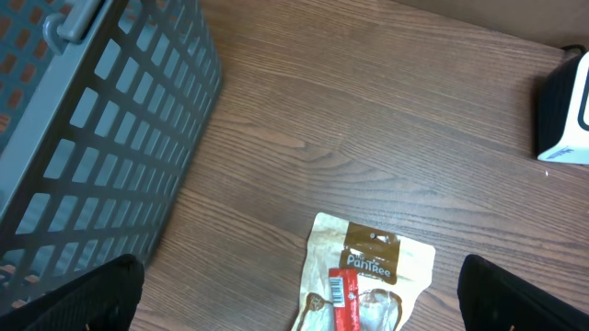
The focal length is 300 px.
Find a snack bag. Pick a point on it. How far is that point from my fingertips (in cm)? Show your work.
Where the fingertips would meet: at (293, 272), depth: about 9.5 cm
Snack bag: at (366, 269), depth: about 35.7 cm
Ahead = object depth - fingertip depth = 35.7 - 9.5 = 26.2 cm
Right of the fingertips: about 8.6 cm
Down from the fingertips: about 9.0 cm
Straight-line distance = sqrt(ahead^2 + right^2 + down^2) = sqrt(26.2^2 + 8.6^2 + 9.0^2) = 29.0 cm
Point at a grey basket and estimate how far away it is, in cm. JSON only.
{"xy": [97, 156], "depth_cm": 21.6}
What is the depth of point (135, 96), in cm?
23.8
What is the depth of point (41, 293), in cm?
21.4
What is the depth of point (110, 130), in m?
0.22
